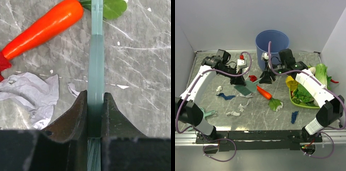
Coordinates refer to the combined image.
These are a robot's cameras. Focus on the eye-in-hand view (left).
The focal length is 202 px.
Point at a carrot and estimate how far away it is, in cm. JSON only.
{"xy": [43, 26], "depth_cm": 34.2}
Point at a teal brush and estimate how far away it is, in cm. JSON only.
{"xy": [95, 16], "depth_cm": 14.3}
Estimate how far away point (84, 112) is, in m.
0.104
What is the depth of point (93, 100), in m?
0.118
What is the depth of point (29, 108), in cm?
33.6
